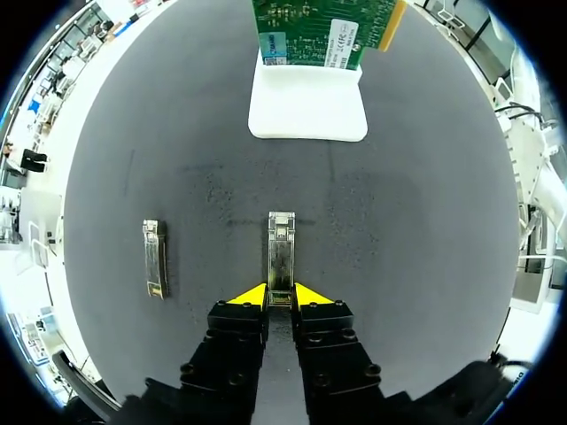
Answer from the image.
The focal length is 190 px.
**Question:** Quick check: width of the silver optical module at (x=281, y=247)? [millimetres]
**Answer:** 15 millimetres

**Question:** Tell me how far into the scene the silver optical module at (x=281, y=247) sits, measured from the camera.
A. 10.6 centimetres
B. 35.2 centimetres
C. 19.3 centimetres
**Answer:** A

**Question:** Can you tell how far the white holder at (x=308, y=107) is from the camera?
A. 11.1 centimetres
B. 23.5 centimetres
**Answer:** A

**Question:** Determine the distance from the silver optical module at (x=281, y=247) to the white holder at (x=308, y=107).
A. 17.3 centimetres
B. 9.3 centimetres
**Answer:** B

